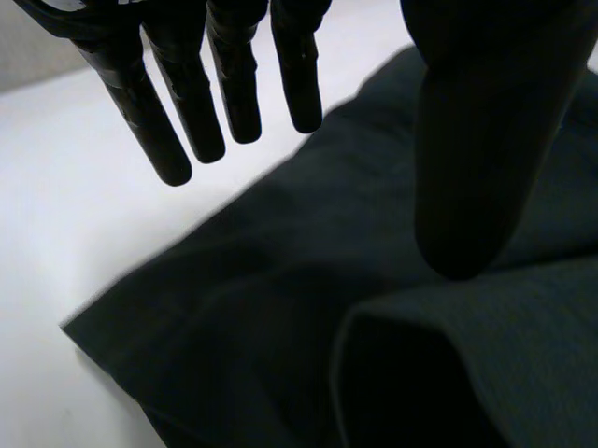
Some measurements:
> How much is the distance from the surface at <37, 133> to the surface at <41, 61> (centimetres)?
19.4 centimetres.
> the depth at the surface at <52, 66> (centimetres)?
56.0 centimetres.
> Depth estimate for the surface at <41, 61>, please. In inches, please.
21.6 inches.
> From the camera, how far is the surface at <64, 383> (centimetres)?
23.1 centimetres.
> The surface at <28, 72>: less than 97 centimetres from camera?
Yep.
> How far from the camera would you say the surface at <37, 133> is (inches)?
17.2 inches.
